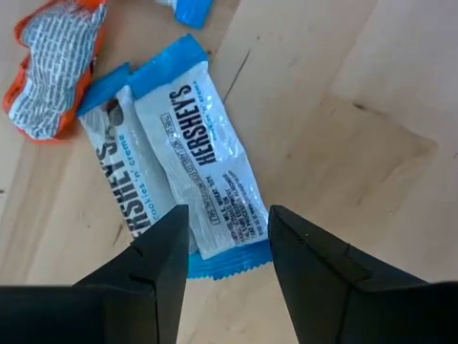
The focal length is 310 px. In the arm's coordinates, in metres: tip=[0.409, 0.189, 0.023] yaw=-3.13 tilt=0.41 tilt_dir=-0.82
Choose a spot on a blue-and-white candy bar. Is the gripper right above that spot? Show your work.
Blue-and-white candy bar: pixel (199, 182)
Going straight down, the gripper lands at: (239, 221)
Error right in the image ≈ -0.014 m
Error up in the image ≈ 0.013 m
Image right, in the arm's axes = (cos(yaw), sin(yaw)) = (cos(-3.13), sin(-3.13)) = (-1.000, -0.012)
Image up, in the arm's axes = (-sin(yaw), cos(yaw)) = (0.012, -1.000)
Move = error right × image right + error up × image up = -0.014 × (-1.000, -0.012) + 0.013 × (0.012, -1.000) = (0.014, -0.013) m
Target = tip + move = (0.409, 0.189) + (0.014, -0.013) = (0.423, 0.176) m
Distance to move = √(0.014² + (-0.013)²) = 0.019 m
Lined up (within 0.02 m)? 0.019 < 0.02, so yes
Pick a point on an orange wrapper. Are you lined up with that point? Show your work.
Orange wrapper: pixel (52, 66)
Going straight down, the gripper lands at: (239, 221)
Error right in the image ≈ -0.072 m
Error up in the image ≈ 0.058 m
Image right, in the arm's axes = (cos(yaw), sin(yaw)) = (cos(-3.13), sin(-3.13)) = (-1.000, -0.012)
Image up, in the arm's axes = (-sin(yaw), cos(yaw)) = (0.012, -1.000)
Move = error right × image right + error up × image up = -0.072 × (-1.000, -0.012) + 0.058 × (0.012, -1.000) = (0.073, -0.057) m
Target = tip + move = (0.409, 0.189) + (0.073, -0.057) = (0.482, 0.132) m
Distance to move = √(0.073² + (-0.057)²) = 0.093 m
Lined up (within 0.02 m)? 0.093 ≥ 0.02, so no
